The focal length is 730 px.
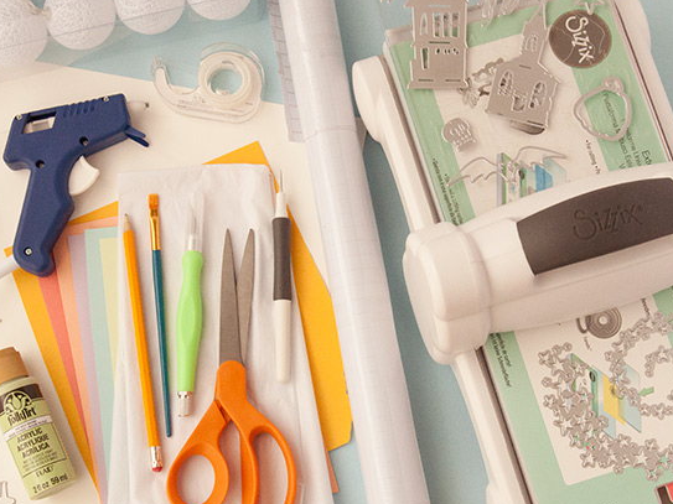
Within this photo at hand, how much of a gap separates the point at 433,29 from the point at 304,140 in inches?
6.6

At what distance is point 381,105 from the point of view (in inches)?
25.7

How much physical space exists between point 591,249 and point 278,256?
0.93ft

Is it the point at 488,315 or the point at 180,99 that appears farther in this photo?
the point at 180,99

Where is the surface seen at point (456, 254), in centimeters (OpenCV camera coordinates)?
(9, 0, 54)

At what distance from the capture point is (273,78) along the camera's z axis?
76 centimetres

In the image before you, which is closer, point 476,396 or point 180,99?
point 476,396

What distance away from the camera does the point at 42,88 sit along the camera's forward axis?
2.47 ft

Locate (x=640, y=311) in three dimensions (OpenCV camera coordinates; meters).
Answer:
(0.25, 0.05, 0.59)

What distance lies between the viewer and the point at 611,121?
625mm

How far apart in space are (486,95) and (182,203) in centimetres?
30

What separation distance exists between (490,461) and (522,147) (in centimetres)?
26

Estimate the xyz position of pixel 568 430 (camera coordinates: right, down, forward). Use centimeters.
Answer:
(18, 14, 57)

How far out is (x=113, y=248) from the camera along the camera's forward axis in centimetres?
71

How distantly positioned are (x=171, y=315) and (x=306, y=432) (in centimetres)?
17

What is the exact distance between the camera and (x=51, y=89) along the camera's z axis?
2.47 feet

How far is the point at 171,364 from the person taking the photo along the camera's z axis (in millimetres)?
666

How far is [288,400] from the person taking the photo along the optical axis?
660mm

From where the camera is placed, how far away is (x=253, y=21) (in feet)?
2.56

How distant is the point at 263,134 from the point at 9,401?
344mm

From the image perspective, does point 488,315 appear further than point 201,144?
No
